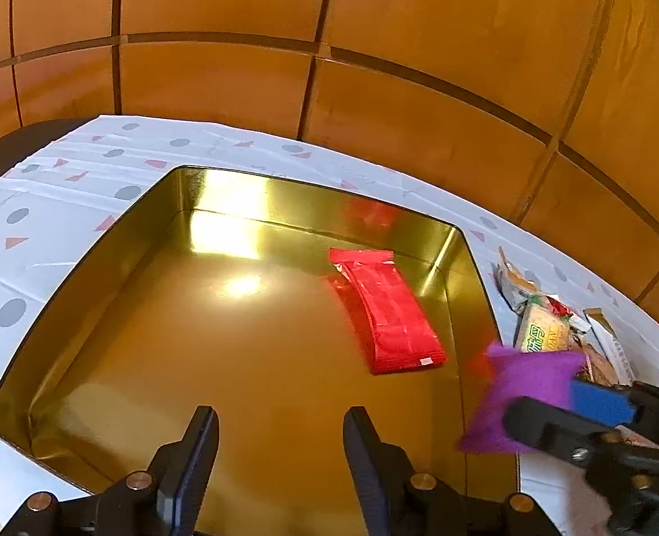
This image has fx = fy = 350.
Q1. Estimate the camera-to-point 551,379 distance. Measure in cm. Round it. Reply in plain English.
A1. Its depth is about 13 cm.

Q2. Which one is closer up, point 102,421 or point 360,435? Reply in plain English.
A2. Looks like point 360,435.

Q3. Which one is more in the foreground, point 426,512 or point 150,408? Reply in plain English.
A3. Should be point 426,512.

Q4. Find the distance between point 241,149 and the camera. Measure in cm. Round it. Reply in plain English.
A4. It's 46 cm away.

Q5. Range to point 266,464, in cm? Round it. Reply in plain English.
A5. It's 17 cm away.

